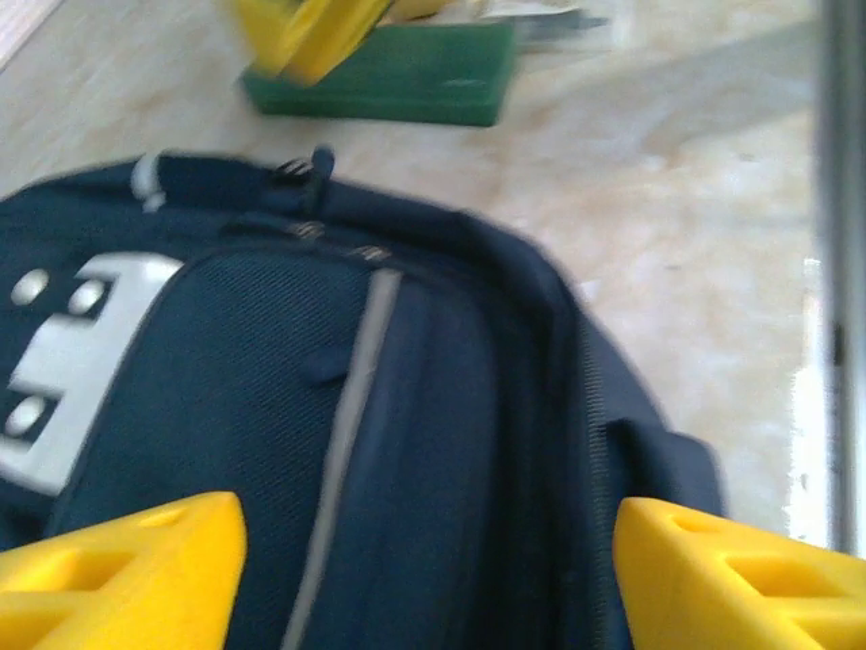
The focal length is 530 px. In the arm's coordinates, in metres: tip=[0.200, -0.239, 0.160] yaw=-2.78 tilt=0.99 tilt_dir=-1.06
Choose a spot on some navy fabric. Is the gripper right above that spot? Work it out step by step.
Navy fabric: at (433, 406)
Spot straight below the gripper: (489, 575)
Offset right in the image ≈ -0.019 m
Offset up in the image ≈ 0.060 m
Image right, in the arm's axes = (cos(yaw), sin(yaw)) = (cos(-2.78), sin(-2.78)) = (-0.935, -0.354)
Image up, in the arm's axes = (-sin(yaw), cos(yaw)) = (0.354, -0.935)
Move = offset right × image right + offset up × image up = -0.019 × (-0.935, -0.354) + 0.060 × (0.354, -0.935) = (0.039, -0.049) m
Goal = tip + move = (0.200, -0.239) + (0.039, -0.049) = (0.239, -0.288) m
Distance to move = √(0.039² + (-0.049)²) = 0.063 m
Lined up (within 0.02 m)? 0.063 ≥ 0.02, so no
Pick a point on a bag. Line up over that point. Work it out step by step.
Bag: at (284, 366)
Spot straight below the gripper: (489, 575)
Offset right in the image ≈ -0.076 m
Offset up in the image ≈ 0.076 m
Image right, in the arm's axes = (cos(yaw), sin(yaw)) = (cos(-2.78), sin(-2.78)) = (-0.935, -0.354)
Image up, in the arm's axes = (-sin(yaw), cos(yaw)) = (0.354, -0.935)
Move = offset right × image right + offset up × image up = -0.076 × (-0.935, -0.354) + 0.076 × (0.354, -0.935) = (0.098, -0.044) m
Goal = tip + move = (0.200, -0.239) + (0.098, -0.044) = (0.298, -0.283) m
Distance to move = √(0.098² + (-0.044)²) = 0.107 m
Lined up before the move (within 0.02 m)? 0.107 ≥ 0.02, so no
